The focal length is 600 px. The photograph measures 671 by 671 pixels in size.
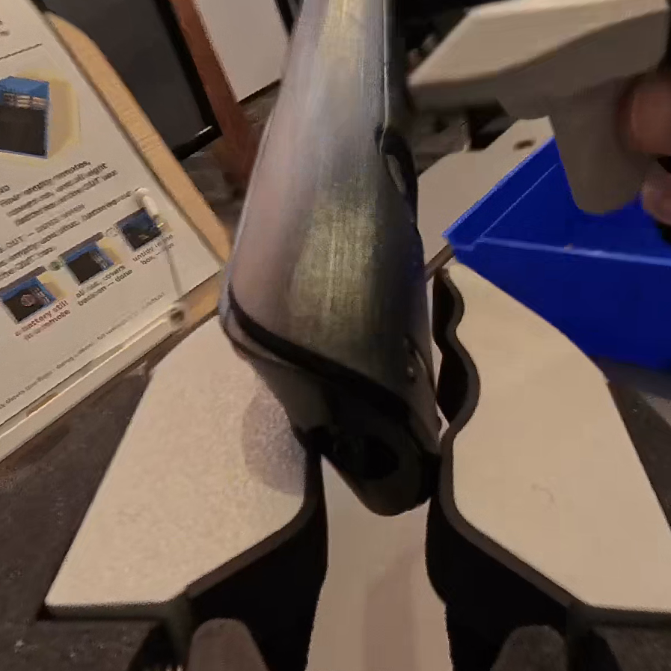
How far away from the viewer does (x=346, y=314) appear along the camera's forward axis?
0.072 metres

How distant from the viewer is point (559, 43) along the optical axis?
119mm

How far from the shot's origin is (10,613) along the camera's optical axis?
0.215ft

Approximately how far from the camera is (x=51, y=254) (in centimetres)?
39.8

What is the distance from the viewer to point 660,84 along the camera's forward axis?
0.132 m

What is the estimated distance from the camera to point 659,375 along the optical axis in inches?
16.34

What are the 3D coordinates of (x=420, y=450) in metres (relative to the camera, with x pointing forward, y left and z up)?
(0.078, -0.012, -0.015)

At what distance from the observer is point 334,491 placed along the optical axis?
1.423 feet

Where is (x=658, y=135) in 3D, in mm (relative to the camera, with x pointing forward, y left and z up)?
(138, -79, 49)

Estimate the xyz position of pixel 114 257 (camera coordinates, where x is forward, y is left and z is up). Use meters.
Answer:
(0.416, 0.145, 0.054)

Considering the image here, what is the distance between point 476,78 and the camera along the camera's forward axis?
126 millimetres

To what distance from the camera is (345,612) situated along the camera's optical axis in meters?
0.358
